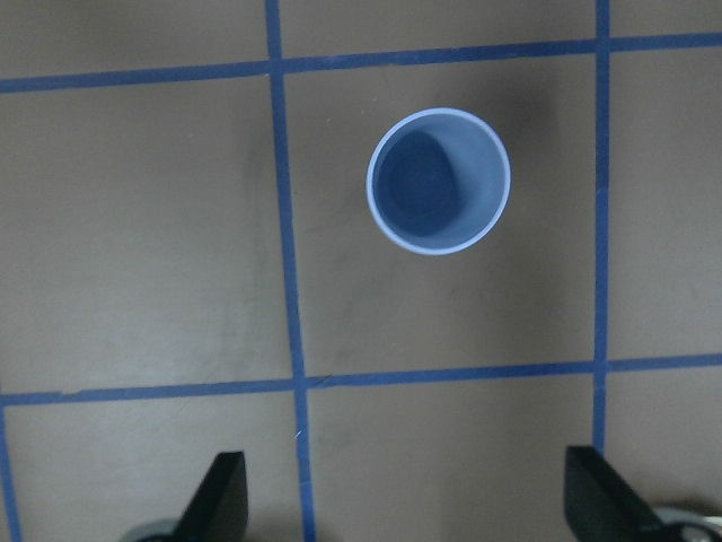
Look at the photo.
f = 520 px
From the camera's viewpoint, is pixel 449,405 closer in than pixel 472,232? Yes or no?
No
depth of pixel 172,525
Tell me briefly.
43.6 cm from the camera.
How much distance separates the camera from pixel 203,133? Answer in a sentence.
It's about 38.7 cm away.
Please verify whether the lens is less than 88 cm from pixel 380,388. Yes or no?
Yes
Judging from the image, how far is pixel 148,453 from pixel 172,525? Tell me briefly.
About 6.6 cm, straight-line.
